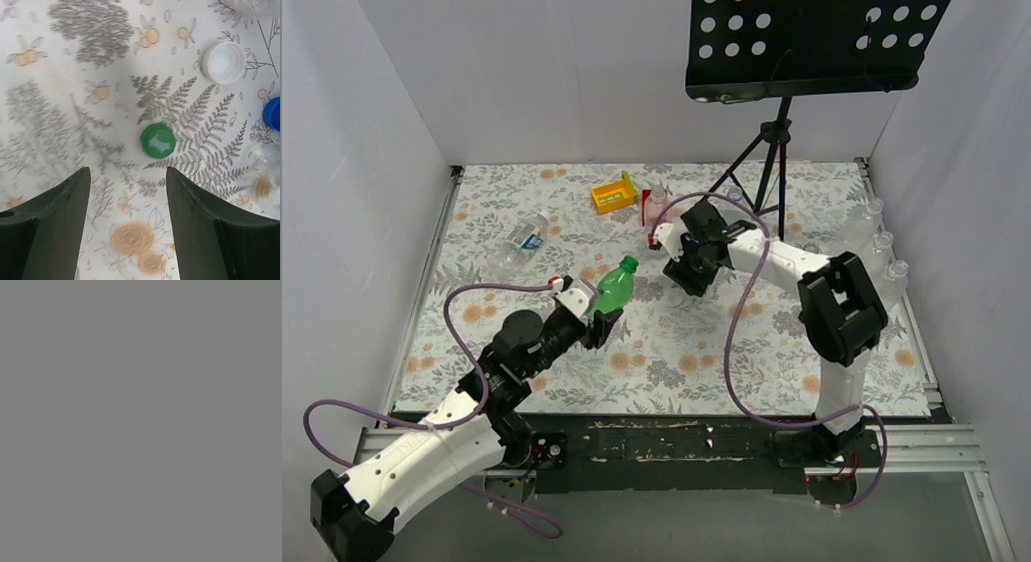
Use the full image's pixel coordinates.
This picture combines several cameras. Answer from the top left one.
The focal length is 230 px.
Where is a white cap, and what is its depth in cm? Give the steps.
Pixel: (223, 62)
Opposite edges: (202, 63), (245, 63)
Span in pixels = 245 − 202 = 43 px
Real span ≈ 3.3 cm
Depth = focal length × real span / span in pixels = 230 × 3.3 / 43 = 17.7 cm
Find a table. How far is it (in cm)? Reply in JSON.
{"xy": [60, 87], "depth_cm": 18.6}
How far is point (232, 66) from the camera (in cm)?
18.4
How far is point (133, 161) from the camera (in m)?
0.21
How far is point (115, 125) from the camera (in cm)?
19.9
